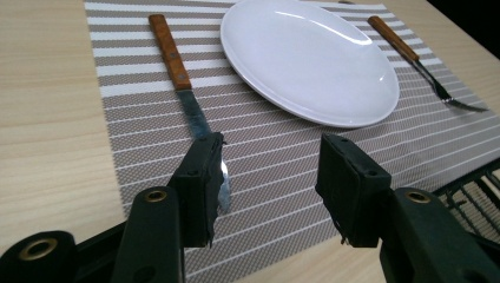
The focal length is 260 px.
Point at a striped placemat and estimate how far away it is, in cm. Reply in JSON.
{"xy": [130, 79], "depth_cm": 20.9}
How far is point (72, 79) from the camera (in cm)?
19.5
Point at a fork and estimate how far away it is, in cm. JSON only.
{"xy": [414, 56], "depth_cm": 34.4}
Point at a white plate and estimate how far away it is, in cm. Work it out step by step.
Location: (307, 60)
Edge pixels: (223, 18), (395, 104)
Apparent span = sqrt((395 - 223)^2 + (104 - 18)^2) = 192 px
True span ≈ 19.6 cm
Distance from the camera = focal length * true span / apparent span = 260 * 19.6 / 192 = 26.5 cm
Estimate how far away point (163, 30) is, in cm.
24.1
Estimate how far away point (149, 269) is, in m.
0.049
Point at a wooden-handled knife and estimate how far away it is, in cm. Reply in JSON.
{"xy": [178, 65], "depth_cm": 22.0}
